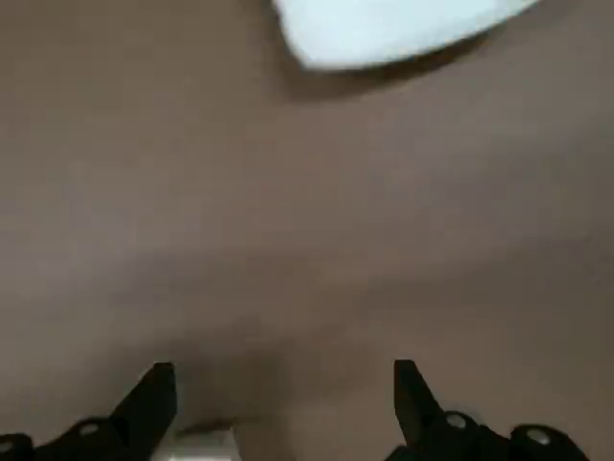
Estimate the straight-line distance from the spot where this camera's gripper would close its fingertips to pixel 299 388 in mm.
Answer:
104

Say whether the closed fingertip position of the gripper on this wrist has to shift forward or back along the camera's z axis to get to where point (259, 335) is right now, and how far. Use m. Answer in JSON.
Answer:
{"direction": "forward", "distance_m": 0.091}

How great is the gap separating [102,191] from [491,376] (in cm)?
28.4

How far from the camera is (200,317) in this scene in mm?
248

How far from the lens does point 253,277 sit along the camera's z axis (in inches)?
9.61

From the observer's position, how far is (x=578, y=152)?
228 millimetres

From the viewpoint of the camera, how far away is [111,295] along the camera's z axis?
0.820 ft

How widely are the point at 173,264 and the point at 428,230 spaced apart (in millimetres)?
168

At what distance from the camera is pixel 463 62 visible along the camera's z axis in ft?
0.747

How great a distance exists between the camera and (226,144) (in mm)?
239

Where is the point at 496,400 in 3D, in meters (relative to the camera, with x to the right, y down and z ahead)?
(0.123, 0.110, 0.241)

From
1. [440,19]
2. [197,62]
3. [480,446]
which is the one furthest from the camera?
[197,62]

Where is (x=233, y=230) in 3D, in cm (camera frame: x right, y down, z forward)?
(-4.9, -0.1, 24.3)

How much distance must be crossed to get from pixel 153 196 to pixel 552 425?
0.984 ft

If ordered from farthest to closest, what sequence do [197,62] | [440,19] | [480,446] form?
[197,62] > [440,19] > [480,446]

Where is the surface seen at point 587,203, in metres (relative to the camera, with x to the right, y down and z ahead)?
(0.174, -0.018, 0.229)

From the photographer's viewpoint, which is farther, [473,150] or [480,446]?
[473,150]

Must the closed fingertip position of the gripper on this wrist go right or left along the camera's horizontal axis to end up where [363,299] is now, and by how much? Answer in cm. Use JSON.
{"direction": "right", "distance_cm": 4.4}

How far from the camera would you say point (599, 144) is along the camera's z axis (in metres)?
0.227

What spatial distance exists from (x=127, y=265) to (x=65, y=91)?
4.76 inches

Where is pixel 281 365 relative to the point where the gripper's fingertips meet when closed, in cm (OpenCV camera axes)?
(-0.9, 3.4, 9.1)

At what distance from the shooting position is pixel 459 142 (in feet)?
0.759

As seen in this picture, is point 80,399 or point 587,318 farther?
point 80,399

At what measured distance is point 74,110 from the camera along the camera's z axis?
243mm

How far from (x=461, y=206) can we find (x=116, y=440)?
0.214 metres

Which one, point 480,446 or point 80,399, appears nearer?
point 480,446

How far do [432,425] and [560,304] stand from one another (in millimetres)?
191
